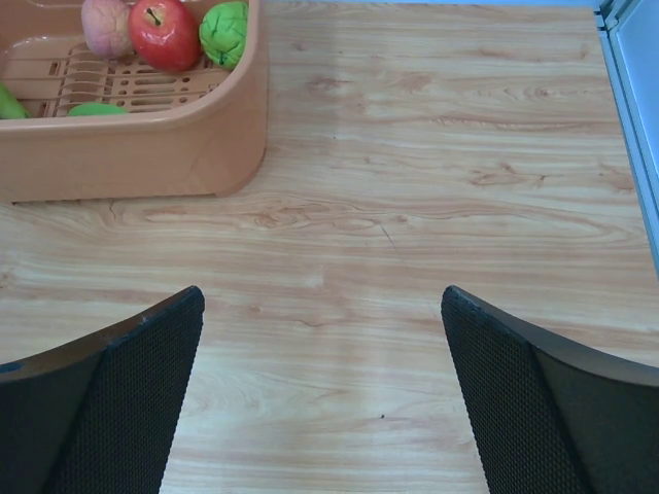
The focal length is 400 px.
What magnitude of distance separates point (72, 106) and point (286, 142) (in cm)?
26.1

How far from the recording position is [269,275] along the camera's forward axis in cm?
41.5

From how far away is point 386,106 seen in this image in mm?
489

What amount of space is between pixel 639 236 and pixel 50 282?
62.8cm

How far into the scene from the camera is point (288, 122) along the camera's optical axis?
48.3 cm

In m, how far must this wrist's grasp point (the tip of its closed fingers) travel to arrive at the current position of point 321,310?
0.255

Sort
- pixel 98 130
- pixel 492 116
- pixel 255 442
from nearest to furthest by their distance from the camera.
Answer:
pixel 98 130 → pixel 255 442 → pixel 492 116

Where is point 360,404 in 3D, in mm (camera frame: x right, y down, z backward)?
(33, 148, -367)

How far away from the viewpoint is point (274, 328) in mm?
394

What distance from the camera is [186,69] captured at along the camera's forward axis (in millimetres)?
487

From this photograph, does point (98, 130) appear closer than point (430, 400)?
Yes

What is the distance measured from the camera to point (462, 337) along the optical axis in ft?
0.428

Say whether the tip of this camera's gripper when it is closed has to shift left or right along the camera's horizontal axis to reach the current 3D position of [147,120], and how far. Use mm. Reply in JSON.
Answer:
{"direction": "left", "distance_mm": 126}

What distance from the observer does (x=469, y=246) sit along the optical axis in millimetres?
421

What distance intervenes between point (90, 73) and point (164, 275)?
28.2 centimetres

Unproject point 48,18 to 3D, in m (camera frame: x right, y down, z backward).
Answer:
(-0.342, -0.281, -0.488)

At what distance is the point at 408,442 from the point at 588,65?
0.508 m

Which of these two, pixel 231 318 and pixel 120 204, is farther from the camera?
pixel 120 204

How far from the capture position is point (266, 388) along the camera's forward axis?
0.375 meters

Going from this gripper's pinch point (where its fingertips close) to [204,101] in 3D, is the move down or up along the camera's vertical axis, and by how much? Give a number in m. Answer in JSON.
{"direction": "up", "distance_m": 0.124}

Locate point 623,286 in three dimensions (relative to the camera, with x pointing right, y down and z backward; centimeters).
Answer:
(30.4, 4.2, -40.2)

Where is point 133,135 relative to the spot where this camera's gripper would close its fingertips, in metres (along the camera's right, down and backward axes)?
(-0.145, -0.104, -0.153)

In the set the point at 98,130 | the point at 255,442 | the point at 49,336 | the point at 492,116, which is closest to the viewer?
the point at 98,130

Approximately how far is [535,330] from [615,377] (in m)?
0.032

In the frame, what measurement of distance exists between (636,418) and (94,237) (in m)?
0.482

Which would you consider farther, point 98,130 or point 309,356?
point 309,356

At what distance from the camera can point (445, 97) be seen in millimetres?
492
